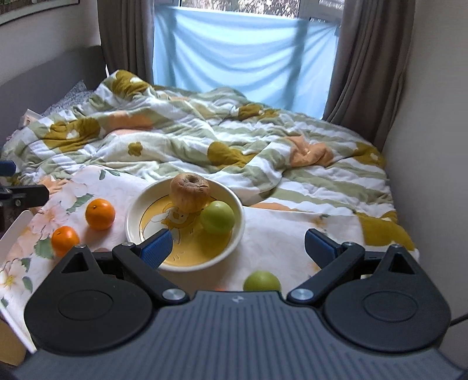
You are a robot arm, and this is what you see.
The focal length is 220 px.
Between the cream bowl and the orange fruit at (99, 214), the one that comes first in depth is the orange fruit.
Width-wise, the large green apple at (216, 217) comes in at 0.053 m.
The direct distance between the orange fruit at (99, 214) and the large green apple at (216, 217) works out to 0.202 m.
